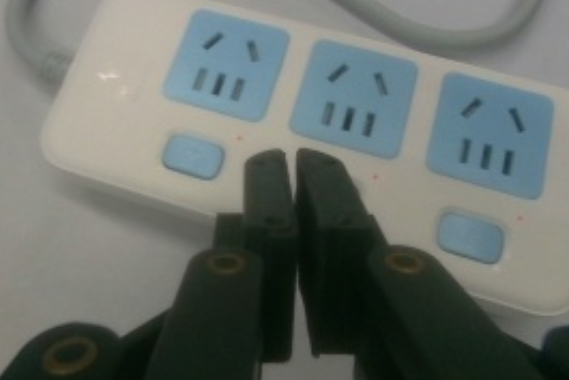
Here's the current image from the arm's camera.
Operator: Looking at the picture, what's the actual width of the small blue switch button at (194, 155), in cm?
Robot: Probably around 1.2 centimetres.
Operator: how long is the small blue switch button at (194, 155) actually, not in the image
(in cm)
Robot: I'd say 1.8 centimetres.
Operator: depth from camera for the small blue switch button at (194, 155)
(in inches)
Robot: Roughly 5.6 inches from the viewpoint.
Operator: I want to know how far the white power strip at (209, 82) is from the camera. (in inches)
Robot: That's 5.8 inches.
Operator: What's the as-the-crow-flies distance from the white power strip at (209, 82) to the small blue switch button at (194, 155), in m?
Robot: They're about 0.024 metres apart.
